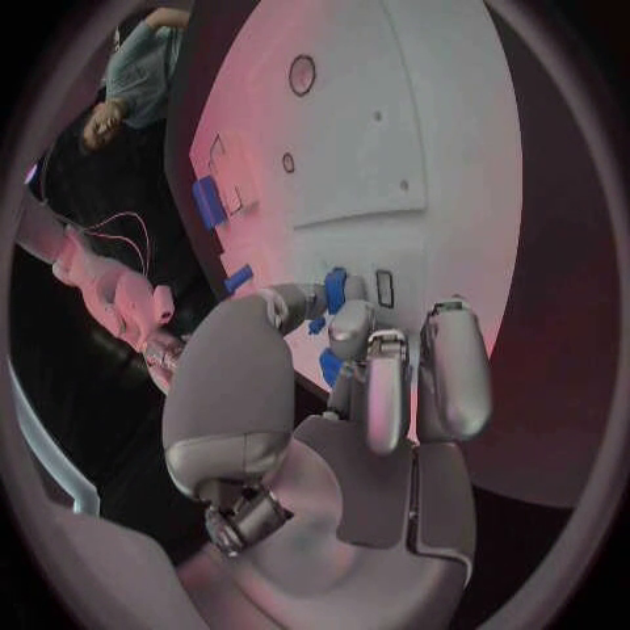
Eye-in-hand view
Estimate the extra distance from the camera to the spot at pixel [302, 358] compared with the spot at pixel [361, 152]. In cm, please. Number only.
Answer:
21.9
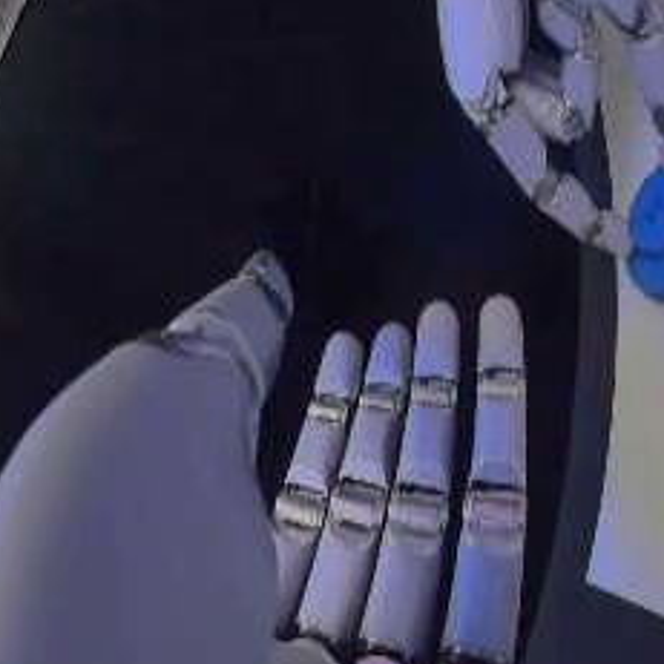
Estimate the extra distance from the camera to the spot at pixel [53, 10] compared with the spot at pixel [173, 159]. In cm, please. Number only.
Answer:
30.9
